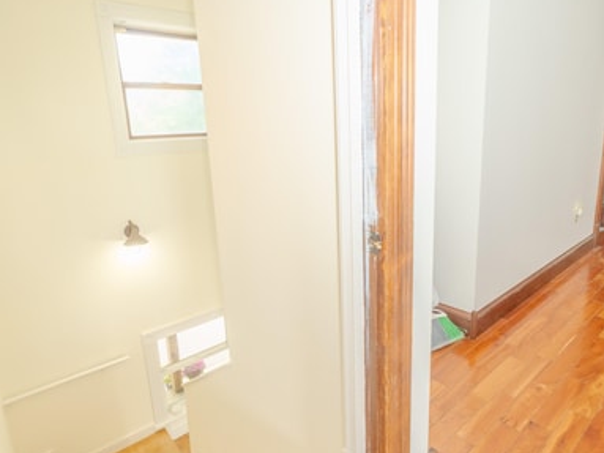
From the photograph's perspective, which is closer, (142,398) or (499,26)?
(499,26)

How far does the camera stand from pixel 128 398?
11.5ft

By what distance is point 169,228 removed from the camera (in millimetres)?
3498

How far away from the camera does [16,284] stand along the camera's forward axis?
2818 mm

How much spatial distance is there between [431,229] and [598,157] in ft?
10.1

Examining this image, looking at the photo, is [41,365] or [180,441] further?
[180,441]

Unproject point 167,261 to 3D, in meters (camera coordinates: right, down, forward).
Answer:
(-1.23, 0.32, 3.55)

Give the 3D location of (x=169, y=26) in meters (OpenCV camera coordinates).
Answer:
(-1.13, -1.71, 3.25)

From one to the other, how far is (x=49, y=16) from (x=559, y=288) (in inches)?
160

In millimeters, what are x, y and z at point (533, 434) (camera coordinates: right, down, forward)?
(895, 803, 1514)

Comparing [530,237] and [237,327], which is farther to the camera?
[530,237]

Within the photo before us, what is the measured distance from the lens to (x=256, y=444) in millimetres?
1706

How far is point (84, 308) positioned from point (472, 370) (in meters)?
2.87

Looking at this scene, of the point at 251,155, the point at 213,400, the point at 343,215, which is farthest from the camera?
the point at 213,400

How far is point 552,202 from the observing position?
8.97ft

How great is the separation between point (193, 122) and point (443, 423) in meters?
3.08

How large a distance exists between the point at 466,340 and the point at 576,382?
0.53 m

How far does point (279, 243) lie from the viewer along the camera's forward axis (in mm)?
1268

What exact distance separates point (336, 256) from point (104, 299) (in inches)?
111

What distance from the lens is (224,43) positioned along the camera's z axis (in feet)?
4.16

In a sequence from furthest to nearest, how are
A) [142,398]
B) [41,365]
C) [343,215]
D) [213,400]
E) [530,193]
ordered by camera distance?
1. [142,398]
2. [41,365]
3. [530,193]
4. [213,400]
5. [343,215]

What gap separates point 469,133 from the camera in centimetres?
199

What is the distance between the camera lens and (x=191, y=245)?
3.68 m
